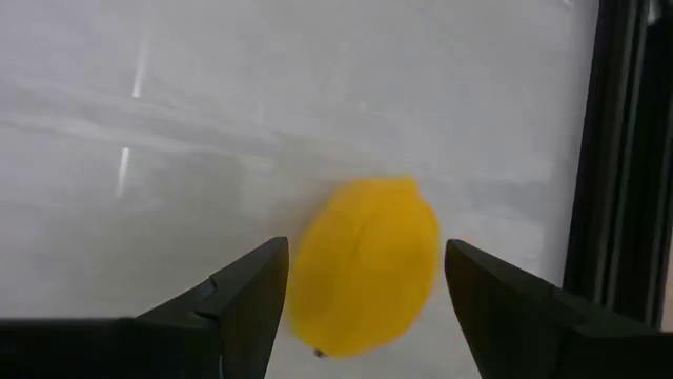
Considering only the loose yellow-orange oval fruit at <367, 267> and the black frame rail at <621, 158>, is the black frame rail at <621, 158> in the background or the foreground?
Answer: the background
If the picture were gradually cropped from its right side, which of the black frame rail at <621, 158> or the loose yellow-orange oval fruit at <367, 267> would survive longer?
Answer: the loose yellow-orange oval fruit
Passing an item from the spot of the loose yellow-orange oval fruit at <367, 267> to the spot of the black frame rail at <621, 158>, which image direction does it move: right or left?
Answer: right
